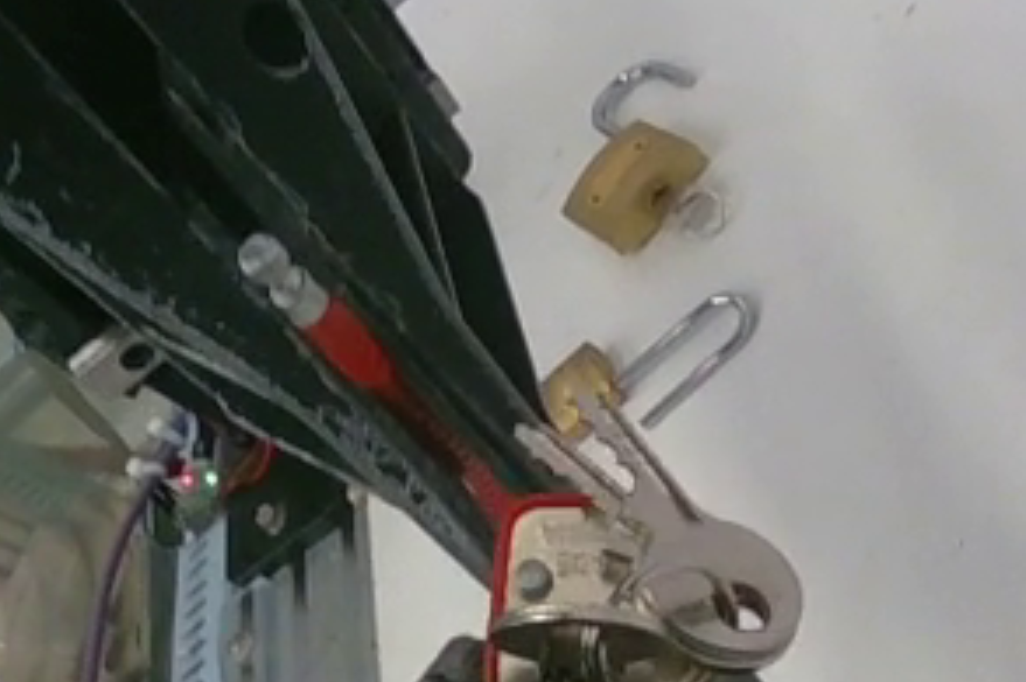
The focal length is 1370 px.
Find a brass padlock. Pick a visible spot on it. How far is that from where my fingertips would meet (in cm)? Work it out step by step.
Where the fingertips would meet: pixel (597, 664), depth ≈ 14.9 cm
Brass padlock: pixel (649, 162), depth ≈ 50.1 cm
Ahead = object depth - fingertip depth = 50.1 - 14.9 = 35.2 cm
Right of the fingertips ≈ 1.6 cm
Down from the fingertips ≈ -14.3 cm
Straight-line distance = √(ahead² + right² + down²) = √(35.2² + 1.6² + (-14.3)²) = 38.0 cm
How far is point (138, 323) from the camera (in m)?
0.195
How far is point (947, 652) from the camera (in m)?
0.349
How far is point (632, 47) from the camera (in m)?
0.574
